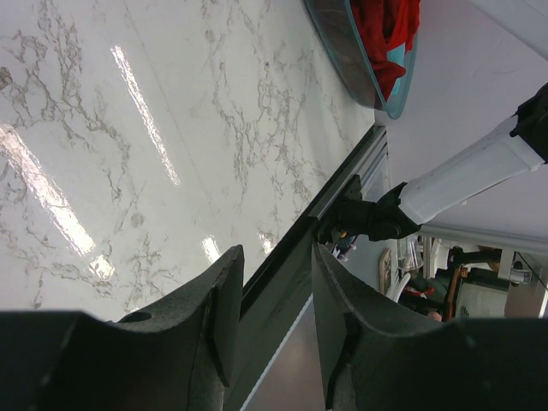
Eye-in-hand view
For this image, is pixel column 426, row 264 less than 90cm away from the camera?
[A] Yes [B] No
[B] No
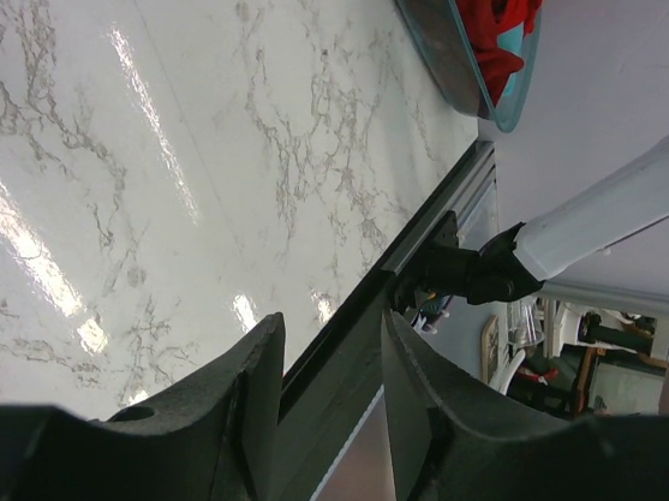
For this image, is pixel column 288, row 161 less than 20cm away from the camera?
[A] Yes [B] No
[B] No
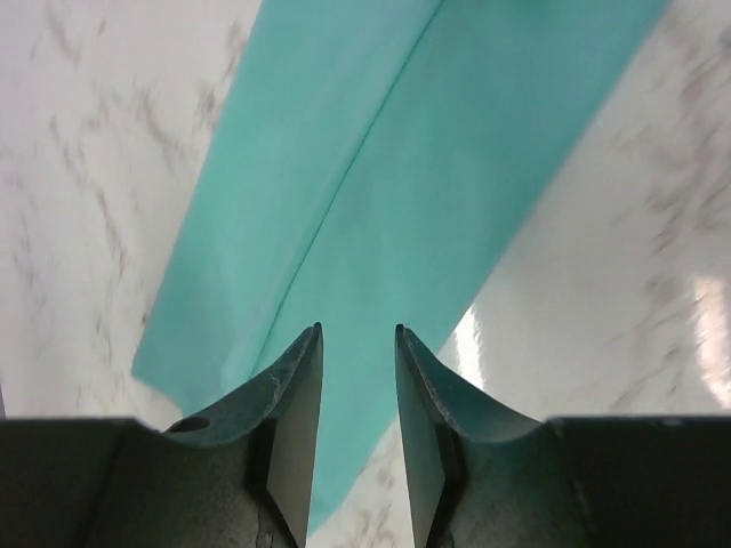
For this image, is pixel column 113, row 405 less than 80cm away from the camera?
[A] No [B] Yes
[B] Yes
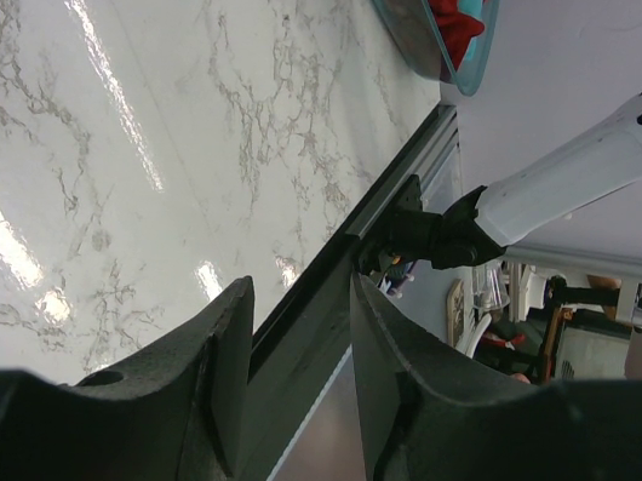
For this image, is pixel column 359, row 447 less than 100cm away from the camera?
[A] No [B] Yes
[B] Yes
